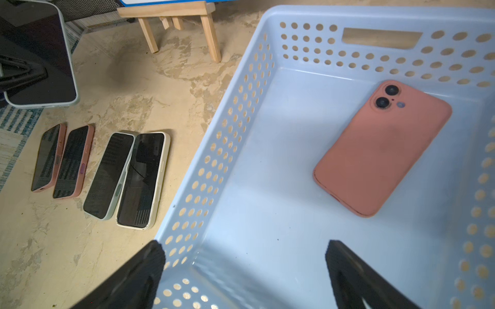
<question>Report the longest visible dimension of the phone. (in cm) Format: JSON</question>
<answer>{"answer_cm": 15.3}</answer>
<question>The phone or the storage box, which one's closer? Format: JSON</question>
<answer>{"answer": "phone"}</answer>
